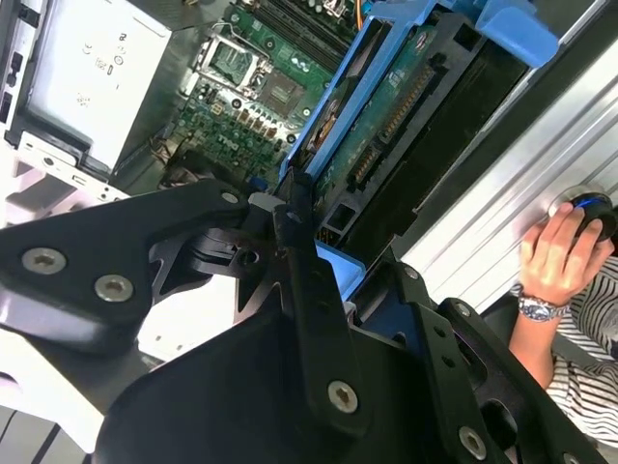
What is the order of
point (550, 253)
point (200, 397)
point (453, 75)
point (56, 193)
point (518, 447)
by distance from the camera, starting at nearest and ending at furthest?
point (200, 397) < point (518, 447) < point (453, 75) < point (56, 193) < point (550, 253)

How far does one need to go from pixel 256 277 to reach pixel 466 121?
0.263 feet

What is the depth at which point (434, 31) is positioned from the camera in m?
0.116

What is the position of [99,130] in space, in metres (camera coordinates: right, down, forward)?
(-0.173, -0.081, 0.315)

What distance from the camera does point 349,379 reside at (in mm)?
70

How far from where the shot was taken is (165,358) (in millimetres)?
690

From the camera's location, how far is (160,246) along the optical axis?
0.297 ft

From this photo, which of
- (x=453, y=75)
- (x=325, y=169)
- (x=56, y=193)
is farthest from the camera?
(x=56, y=193)

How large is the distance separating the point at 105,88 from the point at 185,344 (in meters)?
0.495

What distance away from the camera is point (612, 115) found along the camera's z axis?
1.486 feet

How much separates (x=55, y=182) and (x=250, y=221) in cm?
40.5

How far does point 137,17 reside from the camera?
0.271m

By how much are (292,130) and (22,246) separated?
0.409m

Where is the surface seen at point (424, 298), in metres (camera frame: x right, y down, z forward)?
(0.037, 0.022, 0.122)

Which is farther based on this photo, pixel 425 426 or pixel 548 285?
pixel 548 285

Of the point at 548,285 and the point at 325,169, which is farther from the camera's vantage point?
the point at 548,285

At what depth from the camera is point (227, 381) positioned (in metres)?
0.068

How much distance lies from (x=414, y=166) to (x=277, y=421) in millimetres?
90

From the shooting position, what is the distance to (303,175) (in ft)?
0.515

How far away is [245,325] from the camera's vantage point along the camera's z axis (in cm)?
8.1

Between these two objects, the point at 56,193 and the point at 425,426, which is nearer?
the point at 425,426

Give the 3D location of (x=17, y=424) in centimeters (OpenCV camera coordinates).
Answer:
(-87.8, 59.2, 114.7)

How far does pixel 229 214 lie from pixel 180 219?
1.6cm
